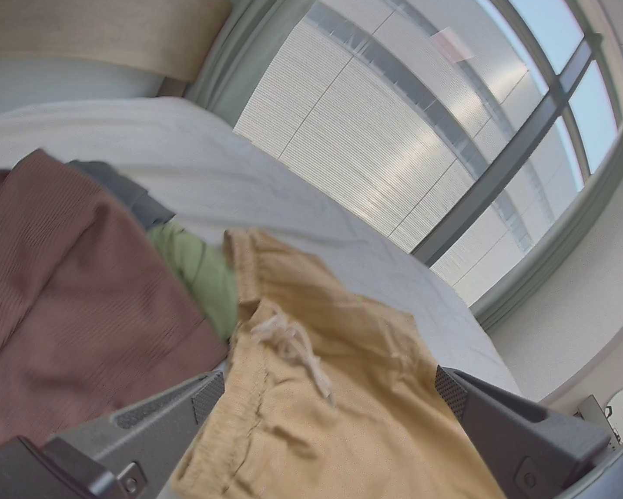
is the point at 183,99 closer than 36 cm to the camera no
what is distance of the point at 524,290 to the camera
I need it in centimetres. approx. 135.4 cm
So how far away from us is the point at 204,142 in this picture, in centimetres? approx. 56.4 cm
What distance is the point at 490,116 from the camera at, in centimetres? approx. 101.9 cm
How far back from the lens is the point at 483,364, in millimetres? approx. 616 mm
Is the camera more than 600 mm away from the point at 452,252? yes
